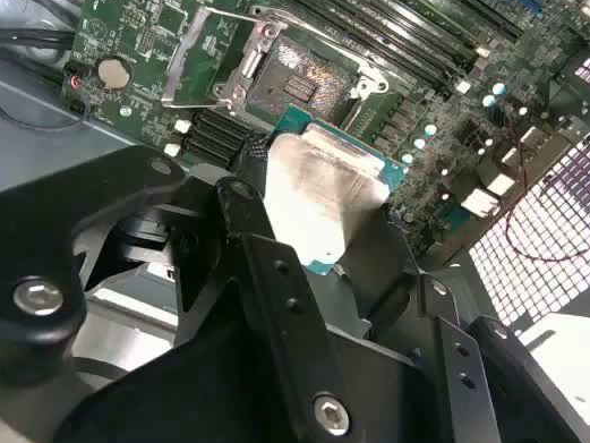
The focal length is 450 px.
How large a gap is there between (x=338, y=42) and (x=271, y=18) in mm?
44

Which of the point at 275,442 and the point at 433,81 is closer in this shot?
the point at 275,442

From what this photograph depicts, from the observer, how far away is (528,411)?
99 mm

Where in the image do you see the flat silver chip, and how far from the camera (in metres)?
(323,181), 0.144 metres

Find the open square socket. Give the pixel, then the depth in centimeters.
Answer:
(291, 73), 29.2 centimeters

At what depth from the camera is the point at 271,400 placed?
6.5 centimetres

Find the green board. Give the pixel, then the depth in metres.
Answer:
(143,11), 0.274 metres

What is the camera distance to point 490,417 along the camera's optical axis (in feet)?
0.256

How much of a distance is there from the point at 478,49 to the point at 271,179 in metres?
0.195

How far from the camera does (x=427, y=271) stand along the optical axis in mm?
347

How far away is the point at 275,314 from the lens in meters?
0.074

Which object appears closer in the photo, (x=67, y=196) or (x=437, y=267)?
(x=67, y=196)

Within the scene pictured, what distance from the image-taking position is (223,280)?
0.090 metres

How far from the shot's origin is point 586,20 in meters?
0.214

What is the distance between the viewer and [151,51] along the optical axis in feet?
0.945

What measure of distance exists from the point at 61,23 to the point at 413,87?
0.239 metres

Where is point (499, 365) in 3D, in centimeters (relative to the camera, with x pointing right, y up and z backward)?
(4.8, -3.4, -10.7)

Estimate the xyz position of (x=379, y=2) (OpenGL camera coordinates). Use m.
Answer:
(0.051, 0.131, -0.268)

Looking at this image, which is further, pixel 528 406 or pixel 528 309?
pixel 528 309
